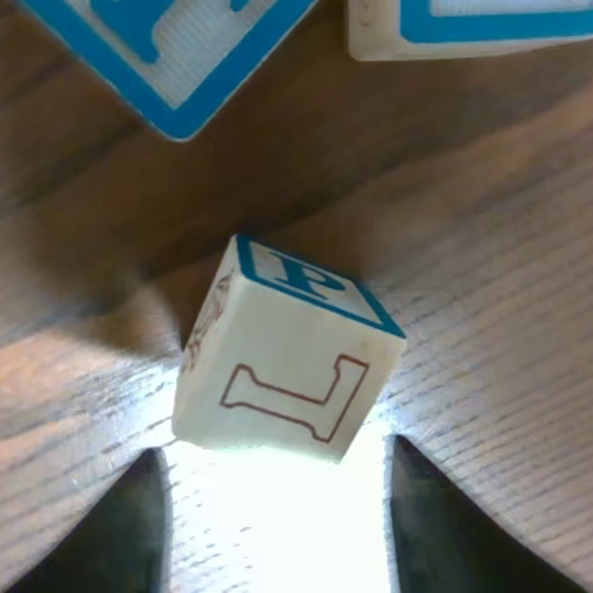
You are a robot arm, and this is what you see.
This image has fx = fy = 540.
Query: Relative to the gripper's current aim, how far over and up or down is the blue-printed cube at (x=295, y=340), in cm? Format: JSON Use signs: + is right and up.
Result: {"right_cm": 0.6, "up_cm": 2.7}
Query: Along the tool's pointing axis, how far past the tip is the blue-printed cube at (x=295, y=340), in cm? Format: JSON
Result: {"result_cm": 0.7}
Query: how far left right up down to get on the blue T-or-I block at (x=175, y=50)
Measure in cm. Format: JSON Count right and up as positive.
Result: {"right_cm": -1.1, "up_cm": 7.1}
